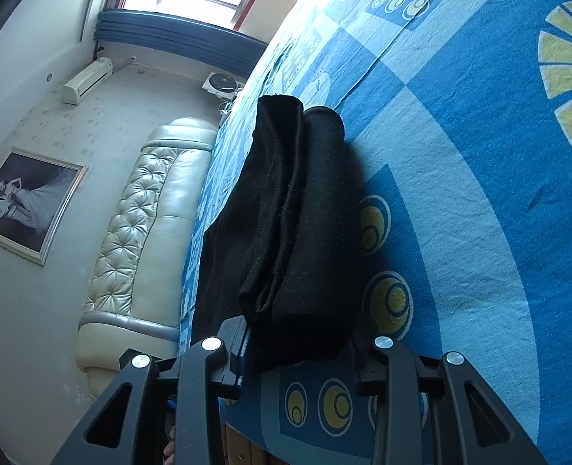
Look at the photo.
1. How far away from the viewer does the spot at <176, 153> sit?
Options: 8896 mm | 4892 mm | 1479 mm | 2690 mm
1479 mm
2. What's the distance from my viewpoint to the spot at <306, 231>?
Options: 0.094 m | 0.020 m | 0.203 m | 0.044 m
0.094 m
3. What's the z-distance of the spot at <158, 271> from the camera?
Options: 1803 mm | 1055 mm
1055 mm
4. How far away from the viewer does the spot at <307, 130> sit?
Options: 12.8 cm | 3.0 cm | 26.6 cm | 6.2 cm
12.8 cm
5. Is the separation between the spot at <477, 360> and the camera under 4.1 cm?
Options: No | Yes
No
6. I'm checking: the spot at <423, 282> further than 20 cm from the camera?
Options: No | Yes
No
